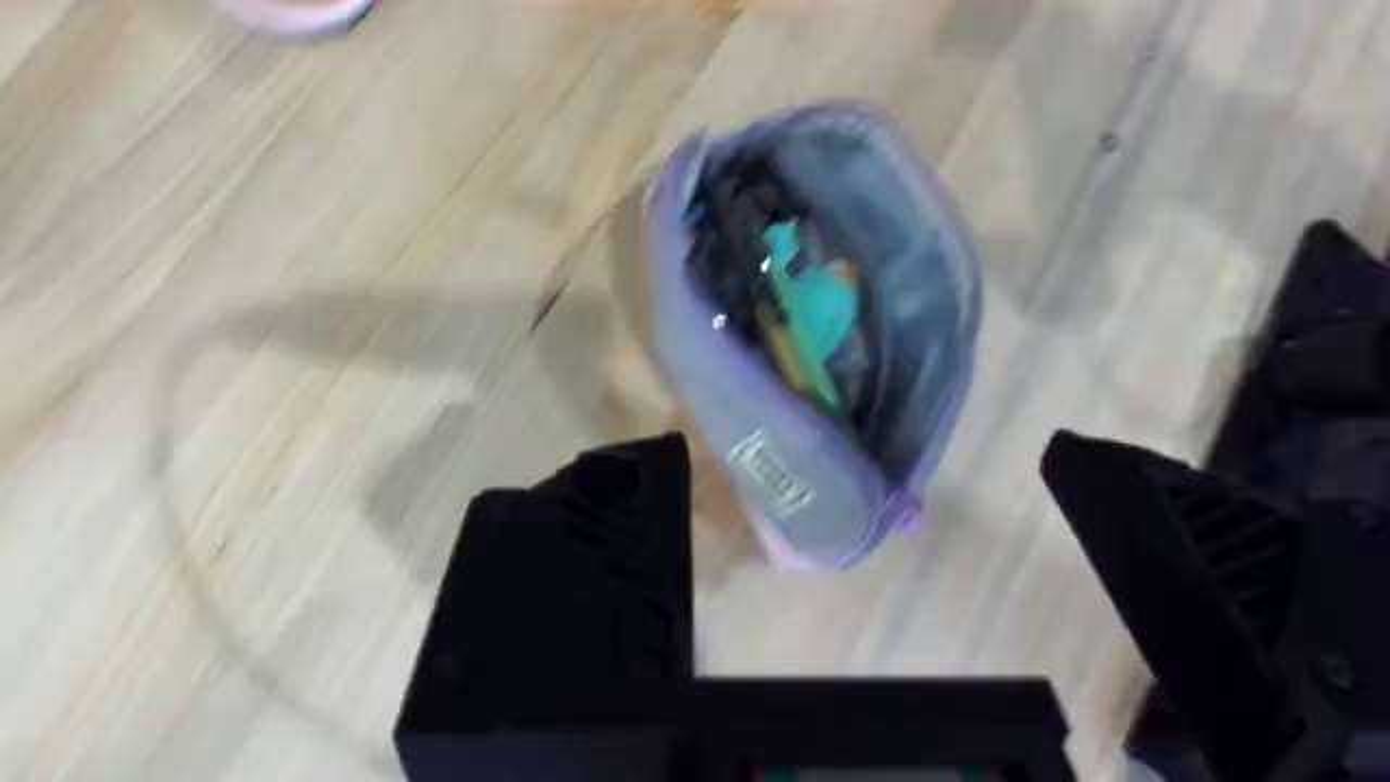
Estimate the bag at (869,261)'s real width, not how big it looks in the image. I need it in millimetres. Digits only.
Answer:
141
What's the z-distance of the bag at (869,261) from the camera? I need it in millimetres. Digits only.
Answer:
374
